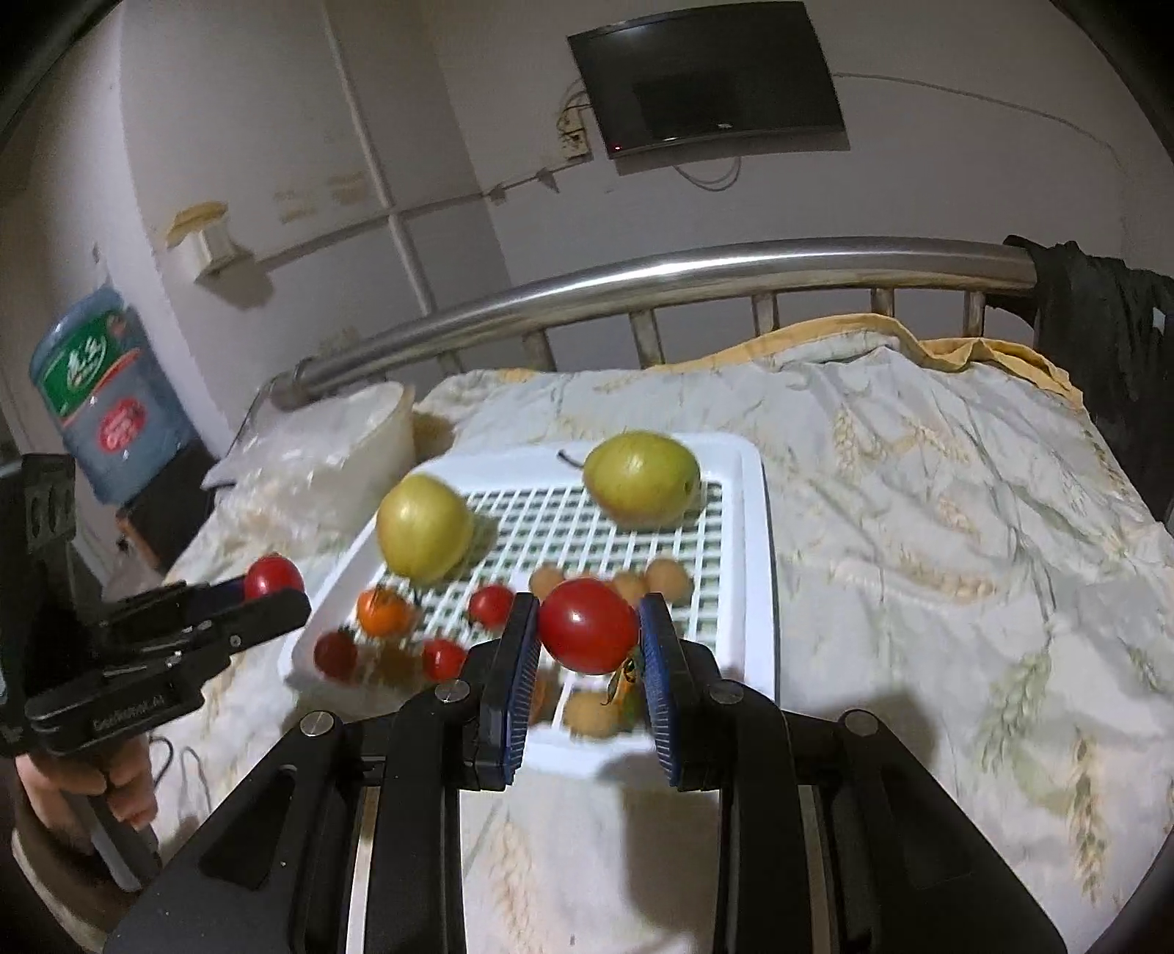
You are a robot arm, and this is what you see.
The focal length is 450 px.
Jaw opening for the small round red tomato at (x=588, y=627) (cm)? 2.6 centimetres
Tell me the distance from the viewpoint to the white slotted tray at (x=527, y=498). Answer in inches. 14.7 inches
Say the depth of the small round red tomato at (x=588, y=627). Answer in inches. 4.2 inches
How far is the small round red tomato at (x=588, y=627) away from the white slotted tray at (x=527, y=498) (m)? 0.272 metres
